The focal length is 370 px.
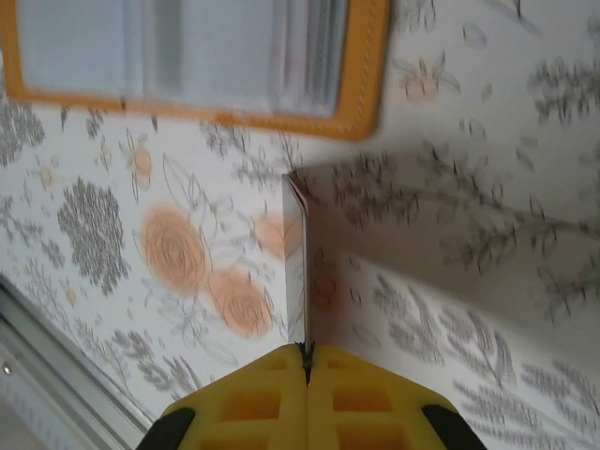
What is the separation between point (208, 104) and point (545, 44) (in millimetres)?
102

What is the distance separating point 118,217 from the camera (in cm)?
17.9

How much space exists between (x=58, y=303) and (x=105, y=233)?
8.0 cm

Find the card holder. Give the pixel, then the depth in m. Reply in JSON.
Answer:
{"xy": [367, 67], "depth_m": 0.105}

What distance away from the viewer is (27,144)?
0.662 ft

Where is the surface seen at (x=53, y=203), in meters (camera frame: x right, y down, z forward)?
(-0.140, -0.012, 0.204)

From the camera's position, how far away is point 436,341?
0.117 metres

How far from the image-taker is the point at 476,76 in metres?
0.095

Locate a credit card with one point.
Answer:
(297,272)

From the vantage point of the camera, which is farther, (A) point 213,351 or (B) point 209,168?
(A) point 213,351

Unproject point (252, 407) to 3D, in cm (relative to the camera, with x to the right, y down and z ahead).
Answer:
(-1.0, 3.6, 7.2)

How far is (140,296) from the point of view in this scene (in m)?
0.186

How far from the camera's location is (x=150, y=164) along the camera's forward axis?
0.159 metres

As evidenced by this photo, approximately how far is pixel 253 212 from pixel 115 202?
3.24 inches

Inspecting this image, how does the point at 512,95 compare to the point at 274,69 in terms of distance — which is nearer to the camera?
the point at 512,95

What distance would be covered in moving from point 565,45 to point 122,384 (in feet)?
0.832

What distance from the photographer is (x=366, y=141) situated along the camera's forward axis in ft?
0.369

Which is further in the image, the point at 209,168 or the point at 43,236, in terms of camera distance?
the point at 43,236

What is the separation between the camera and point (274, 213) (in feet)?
0.442
